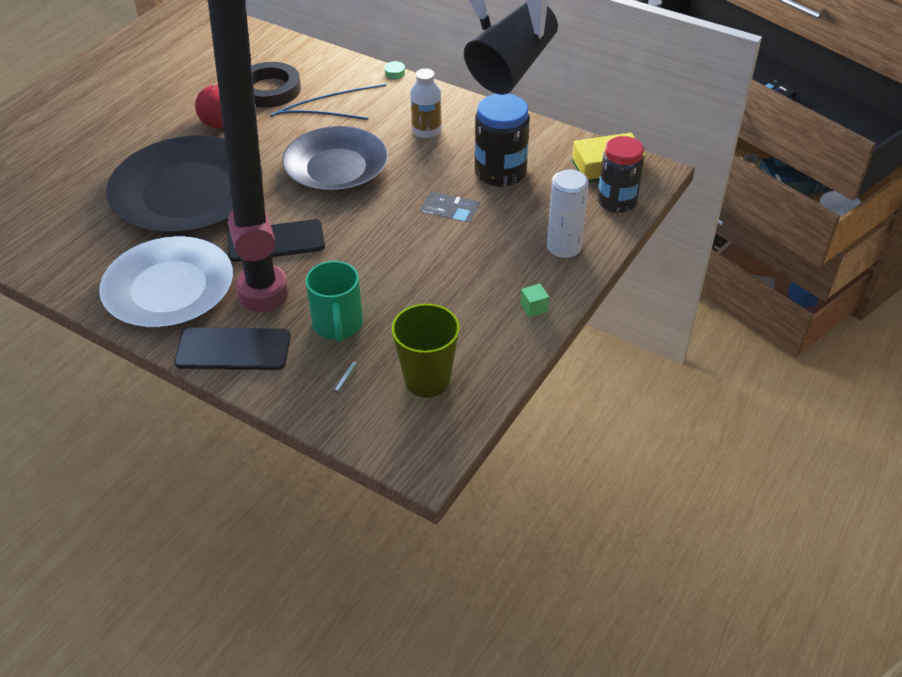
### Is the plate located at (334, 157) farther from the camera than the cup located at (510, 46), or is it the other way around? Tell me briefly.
The plate lies farther out.

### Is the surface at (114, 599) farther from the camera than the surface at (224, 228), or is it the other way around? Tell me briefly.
The surface at (114, 599) lies farther out.

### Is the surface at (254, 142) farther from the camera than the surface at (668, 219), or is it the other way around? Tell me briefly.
The surface at (668, 219) lies farther out.

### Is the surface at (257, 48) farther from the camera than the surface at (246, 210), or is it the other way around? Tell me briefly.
The surface at (257, 48) lies farther out.

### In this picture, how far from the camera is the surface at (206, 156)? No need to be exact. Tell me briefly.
It's about 1.7 m away.

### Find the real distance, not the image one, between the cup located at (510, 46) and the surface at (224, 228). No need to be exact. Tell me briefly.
Estimated: 0.6 m.

